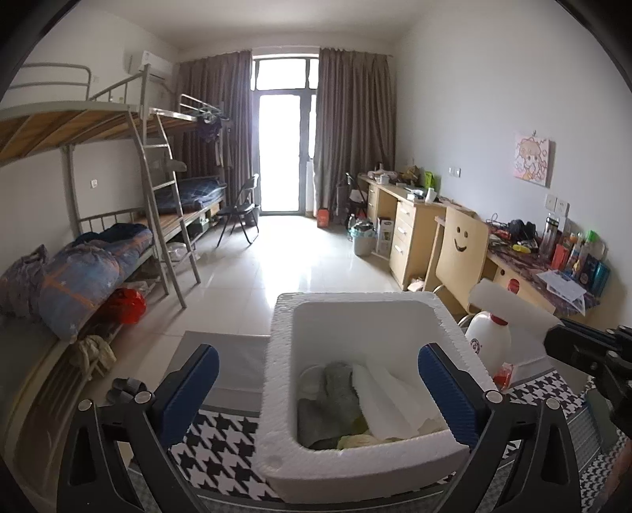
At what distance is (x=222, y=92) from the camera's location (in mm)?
2602

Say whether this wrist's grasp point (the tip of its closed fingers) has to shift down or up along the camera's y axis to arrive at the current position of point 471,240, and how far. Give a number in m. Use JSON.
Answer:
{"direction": "up", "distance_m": 0.195}

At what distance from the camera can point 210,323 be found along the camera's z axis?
152.6 cm

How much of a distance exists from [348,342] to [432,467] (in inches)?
6.50

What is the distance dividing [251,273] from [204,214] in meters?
1.273

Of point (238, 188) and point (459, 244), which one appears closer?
point (459, 244)

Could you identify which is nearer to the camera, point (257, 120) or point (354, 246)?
point (354, 246)

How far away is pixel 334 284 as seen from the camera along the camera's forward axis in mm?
2069

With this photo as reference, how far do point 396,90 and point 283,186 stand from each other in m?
2.369

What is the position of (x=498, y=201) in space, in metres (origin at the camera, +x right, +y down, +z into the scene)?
(1.295, -0.525, 1.337)

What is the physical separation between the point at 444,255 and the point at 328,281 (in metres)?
1.087

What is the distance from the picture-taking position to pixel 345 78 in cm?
266.0

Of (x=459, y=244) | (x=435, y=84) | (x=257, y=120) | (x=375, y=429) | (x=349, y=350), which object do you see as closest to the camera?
(x=375, y=429)

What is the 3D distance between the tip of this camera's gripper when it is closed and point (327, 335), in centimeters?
12.8

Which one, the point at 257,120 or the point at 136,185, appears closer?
the point at 136,185

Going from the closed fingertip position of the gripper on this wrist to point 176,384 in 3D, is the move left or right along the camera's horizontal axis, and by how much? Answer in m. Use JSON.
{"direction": "left", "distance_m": 0.053}

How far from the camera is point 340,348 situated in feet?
0.872

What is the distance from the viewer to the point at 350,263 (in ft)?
7.896

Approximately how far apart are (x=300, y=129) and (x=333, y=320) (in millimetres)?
3701

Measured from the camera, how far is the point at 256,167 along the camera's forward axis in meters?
3.349

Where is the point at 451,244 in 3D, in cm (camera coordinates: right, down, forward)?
(70.1, -16.0, 113.8)

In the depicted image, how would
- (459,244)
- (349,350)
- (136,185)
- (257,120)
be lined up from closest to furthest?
(349,350)
(459,244)
(136,185)
(257,120)

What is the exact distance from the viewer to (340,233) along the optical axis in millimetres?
3145

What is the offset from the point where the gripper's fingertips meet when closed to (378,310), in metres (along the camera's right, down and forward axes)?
(0.063, 0.002, 0.113)

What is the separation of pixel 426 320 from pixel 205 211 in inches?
115.02

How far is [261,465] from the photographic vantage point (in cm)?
10.0

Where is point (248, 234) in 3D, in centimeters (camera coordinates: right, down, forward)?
(-88.3, -51.6, 297.8)
